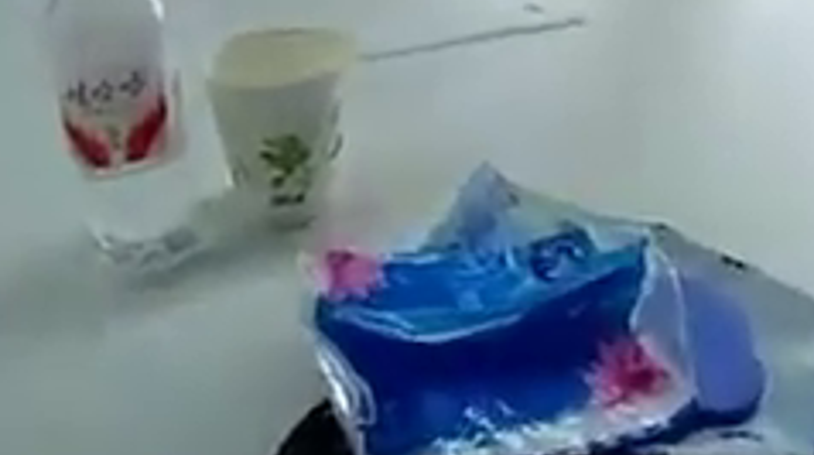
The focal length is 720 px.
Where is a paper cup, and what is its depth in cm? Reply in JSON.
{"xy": [261, 97], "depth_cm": 30.2}
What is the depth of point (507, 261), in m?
0.285
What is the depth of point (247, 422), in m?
0.251
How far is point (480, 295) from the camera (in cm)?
26.4
